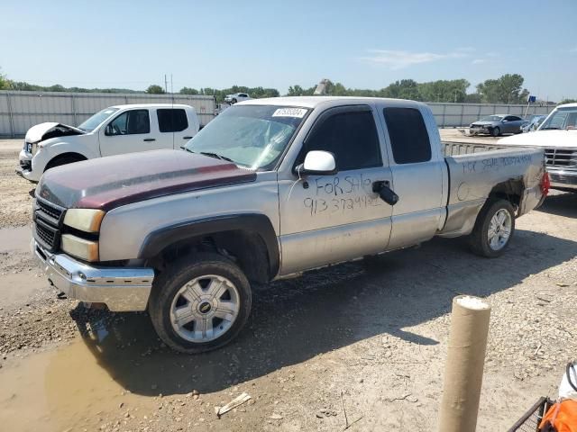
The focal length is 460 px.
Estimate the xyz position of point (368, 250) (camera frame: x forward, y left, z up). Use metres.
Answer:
(4.48, -0.78, -0.34)

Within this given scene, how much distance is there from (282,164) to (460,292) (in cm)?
246

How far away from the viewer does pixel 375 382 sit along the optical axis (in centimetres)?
326

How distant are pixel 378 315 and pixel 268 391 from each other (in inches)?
59.6

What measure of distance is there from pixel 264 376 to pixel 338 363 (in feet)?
1.91

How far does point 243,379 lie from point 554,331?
2.78 meters

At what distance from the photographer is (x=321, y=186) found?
3951 millimetres

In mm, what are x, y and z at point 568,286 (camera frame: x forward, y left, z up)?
(5082, -3107, -786)

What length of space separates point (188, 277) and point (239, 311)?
21.2 inches

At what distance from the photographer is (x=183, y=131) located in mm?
10828

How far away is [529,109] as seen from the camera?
48344 mm

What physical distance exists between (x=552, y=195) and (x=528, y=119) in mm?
31517

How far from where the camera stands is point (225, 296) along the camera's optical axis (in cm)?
366

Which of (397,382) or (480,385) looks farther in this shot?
(397,382)

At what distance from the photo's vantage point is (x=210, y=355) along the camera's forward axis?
11.7 ft

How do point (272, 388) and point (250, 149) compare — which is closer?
point (272, 388)

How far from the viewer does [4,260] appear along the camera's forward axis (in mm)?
5527

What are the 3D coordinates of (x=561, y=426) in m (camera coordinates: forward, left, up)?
(2.14, -1.28, -0.98)

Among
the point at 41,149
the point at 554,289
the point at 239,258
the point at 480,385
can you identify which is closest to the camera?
the point at 480,385

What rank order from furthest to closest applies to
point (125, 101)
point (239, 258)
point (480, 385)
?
1. point (125, 101)
2. point (239, 258)
3. point (480, 385)

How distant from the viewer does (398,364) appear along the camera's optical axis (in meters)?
3.50

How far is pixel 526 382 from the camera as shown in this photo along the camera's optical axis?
3.31m
